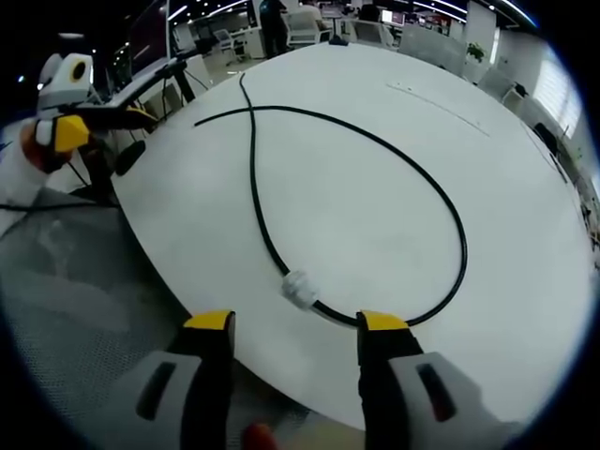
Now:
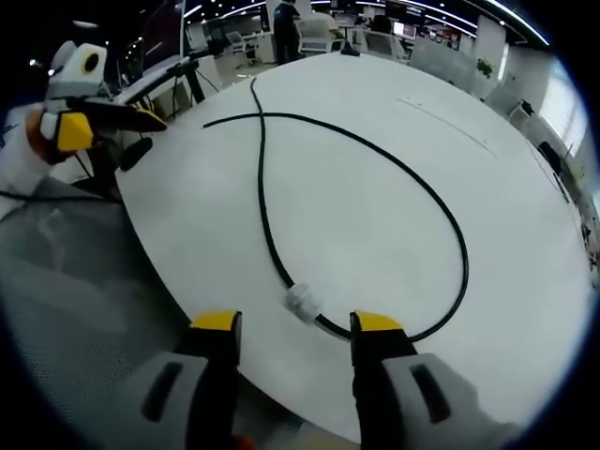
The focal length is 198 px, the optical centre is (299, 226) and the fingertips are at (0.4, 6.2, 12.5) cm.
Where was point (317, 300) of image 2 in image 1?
[313, 286]
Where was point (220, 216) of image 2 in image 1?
[215, 211]
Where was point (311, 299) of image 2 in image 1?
[307, 286]
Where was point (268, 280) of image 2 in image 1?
[263, 270]
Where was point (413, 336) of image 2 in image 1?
[411, 319]
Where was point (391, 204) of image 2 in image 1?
[386, 191]
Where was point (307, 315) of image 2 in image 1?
[304, 302]
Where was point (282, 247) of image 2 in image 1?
[277, 237]
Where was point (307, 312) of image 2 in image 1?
[304, 299]
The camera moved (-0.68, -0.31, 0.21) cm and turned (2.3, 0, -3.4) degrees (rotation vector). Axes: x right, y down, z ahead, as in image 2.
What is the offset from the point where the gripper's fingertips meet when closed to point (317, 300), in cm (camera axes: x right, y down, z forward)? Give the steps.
In image 1: (313, 286)
Lens distortion: small
Without the rotation = (313, 286) rotated by (-2.3, 0, 3.4) degrees = (309, 296)
Parallax in x = 309 - 317 = -8 px, too small to triangulate
Estimated depth ~ 16.0 cm
Right of the camera ~ 1.5 cm
Down from the camera ~ 6.3 cm
Offset = (right, down, depth) - fingertips = (1.5, 6.3, 16.0) - (0.4, 6.2, 12.5) = (1.1, 0.1, 3.5) cm
Would closing now pinch that exact spot? no
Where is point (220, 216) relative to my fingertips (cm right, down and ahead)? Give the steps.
In image 1: (215, 211)
Lens distortion: small
Without the rotation = (215, 211) rotated by (-2.3, 0, 3.4) degrees = (216, 214)
Parallax in x = 216 - 220 = -4 px, too small to triangulate
Estimated depth ~ 21.8 cm
Right of the camera ~ -9.2 cm
Down from the camera ~ -1.2 cm
Offset = (right, down, depth) - fingertips = (-9.2, -1.2, 21.8) - (0.4, 6.2, 12.5) = (-9.6, -7.4, 9.3) cm
Would closing now pinch that exact spot? no
